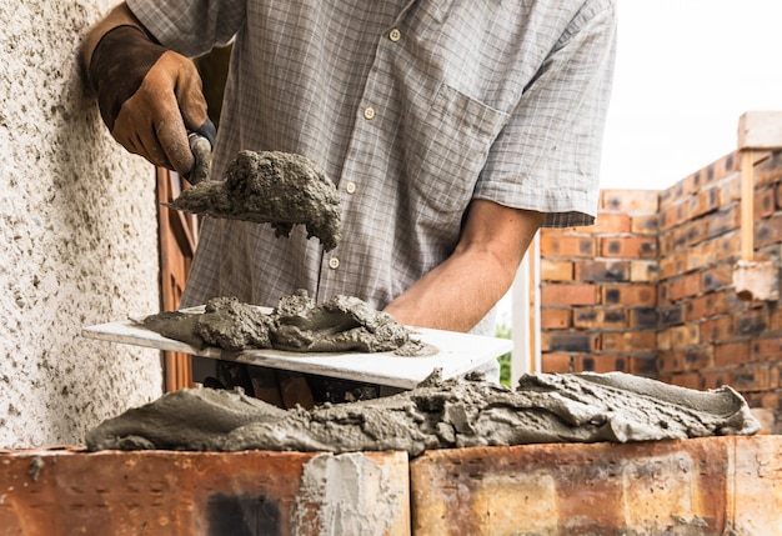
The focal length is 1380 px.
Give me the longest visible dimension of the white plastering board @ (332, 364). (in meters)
0.39 metres
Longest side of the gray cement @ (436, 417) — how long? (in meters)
0.52 metres
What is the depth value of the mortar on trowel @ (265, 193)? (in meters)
1.32 metres
